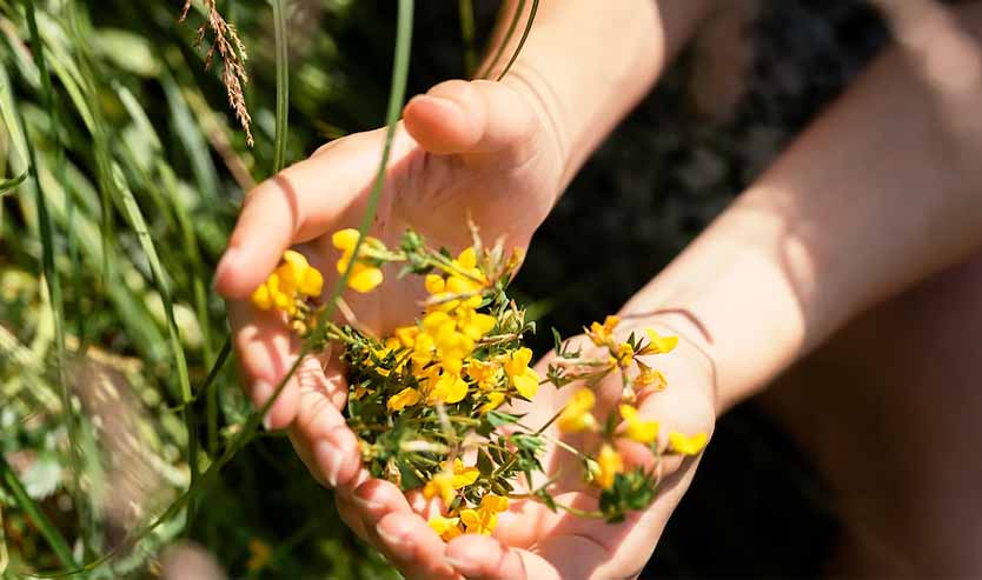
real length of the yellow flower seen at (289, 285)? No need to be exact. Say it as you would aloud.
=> Twenty-four millimetres.
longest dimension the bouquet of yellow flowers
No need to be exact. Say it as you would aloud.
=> One hundred sixty-one millimetres.
